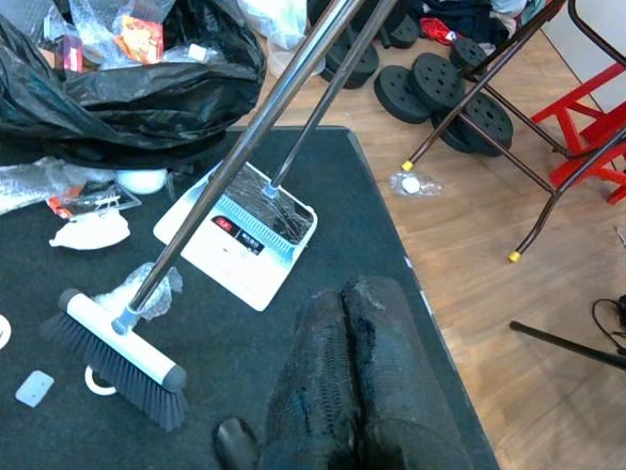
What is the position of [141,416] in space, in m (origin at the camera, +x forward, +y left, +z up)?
(0.659, 0.261, -0.276)

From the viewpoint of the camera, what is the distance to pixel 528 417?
981mm

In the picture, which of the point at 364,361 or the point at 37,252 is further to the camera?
the point at 37,252

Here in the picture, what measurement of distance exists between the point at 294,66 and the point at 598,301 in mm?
1315

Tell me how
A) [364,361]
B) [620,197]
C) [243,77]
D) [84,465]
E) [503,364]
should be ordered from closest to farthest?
[364,361] < [84,465] < [243,77] < [503,364] < [620,197]

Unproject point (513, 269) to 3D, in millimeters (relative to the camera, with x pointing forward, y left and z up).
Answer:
(1173, -553, -96)

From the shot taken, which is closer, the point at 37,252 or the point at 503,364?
the point at 37,252

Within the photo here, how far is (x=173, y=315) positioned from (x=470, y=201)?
876 mm

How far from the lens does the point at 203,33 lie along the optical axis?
0.81m

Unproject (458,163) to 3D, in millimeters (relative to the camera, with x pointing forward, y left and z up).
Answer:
(1276, -438, 213)

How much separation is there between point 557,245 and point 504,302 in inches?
14.04

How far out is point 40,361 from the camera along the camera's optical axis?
0.64 meters

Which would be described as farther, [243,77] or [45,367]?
[243,77]

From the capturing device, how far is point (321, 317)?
0.08m

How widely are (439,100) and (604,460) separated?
1016mm

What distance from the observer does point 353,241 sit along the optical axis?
3.198 ft

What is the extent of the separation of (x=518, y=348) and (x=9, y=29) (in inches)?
46.34

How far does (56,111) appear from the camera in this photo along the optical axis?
60.2 cm

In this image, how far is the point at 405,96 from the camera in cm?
125.4

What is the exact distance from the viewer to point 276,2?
1.09 metres

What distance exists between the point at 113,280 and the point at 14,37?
37.9cm

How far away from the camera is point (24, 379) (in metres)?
0.62

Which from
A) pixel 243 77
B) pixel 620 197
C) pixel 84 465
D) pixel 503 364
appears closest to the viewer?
pixel 84 465
